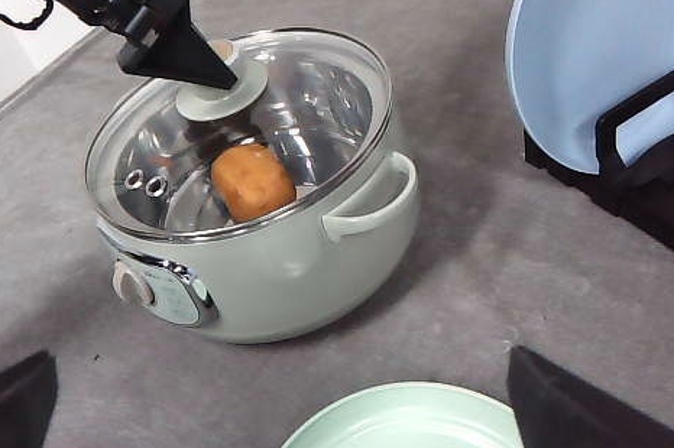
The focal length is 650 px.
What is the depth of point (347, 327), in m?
0.499
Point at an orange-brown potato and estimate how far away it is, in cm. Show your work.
Position in the image: (252, 182)
Edges: (220, 194), (281, 164)
Span in the image = sqrt((281 - 220)**2 + (194 - 164)**2) = 68 px
Actual span ~ 5.5 cm
Distance from the camera = focal length * actual span / span in the image = 650 * 5.5 / 68 = 52.6 cm
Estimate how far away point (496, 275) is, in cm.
49.4
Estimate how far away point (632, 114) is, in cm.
48.0
